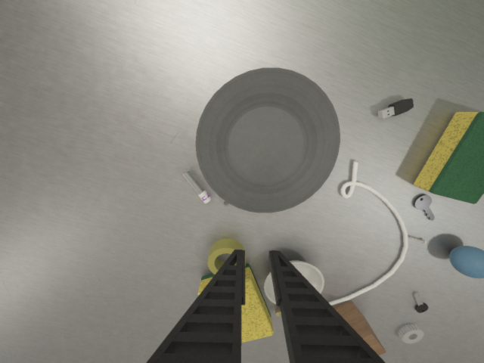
range to the plug at 396,108 - 20 cm
finger-to-point 152,112 gap - 18 cm
the sponge at 457,160 L/R of the jaws - right
the bolt offset from gripper (L/R) - 23 cm right
